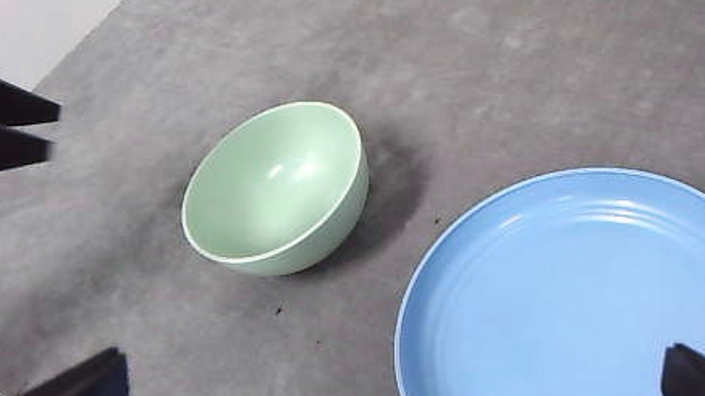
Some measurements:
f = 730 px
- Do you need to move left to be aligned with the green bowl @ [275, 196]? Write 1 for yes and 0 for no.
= 1
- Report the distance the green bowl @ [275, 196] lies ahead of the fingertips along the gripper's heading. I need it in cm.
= 40.8
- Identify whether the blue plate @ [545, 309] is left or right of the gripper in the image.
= right
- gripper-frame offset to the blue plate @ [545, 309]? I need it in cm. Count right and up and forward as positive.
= [8.4, -13.6, 25.3]
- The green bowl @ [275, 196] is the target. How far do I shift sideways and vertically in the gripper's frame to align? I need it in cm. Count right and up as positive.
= [-9.0, -12.8]
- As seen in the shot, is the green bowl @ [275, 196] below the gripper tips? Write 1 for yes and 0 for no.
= 0
